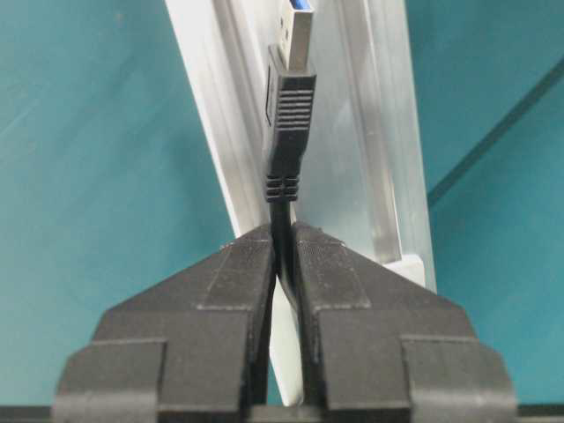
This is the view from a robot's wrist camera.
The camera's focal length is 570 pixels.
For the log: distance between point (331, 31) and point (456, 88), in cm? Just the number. 5.4
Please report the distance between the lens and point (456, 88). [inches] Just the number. 7.5
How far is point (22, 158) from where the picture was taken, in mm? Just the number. 171
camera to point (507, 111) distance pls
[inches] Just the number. 7.8
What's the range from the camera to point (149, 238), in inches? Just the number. 7.5
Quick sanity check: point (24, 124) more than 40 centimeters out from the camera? no
